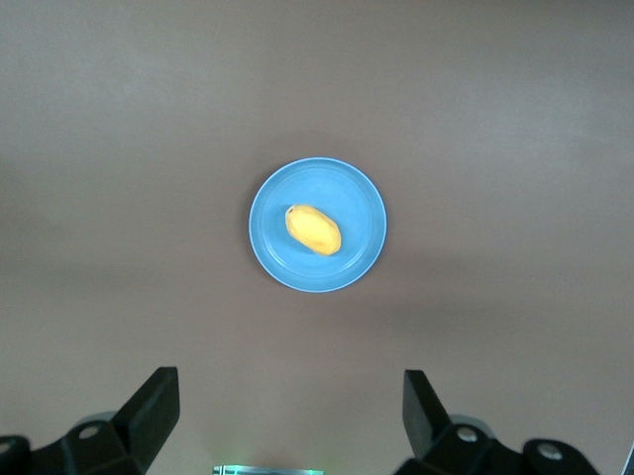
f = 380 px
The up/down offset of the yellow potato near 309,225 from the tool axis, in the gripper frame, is 0.04 m up.
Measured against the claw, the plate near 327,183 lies right.
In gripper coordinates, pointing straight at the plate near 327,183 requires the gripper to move up.
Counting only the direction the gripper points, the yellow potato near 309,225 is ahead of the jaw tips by 0.36 m.
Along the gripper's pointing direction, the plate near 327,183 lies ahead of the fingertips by 0.41 m.
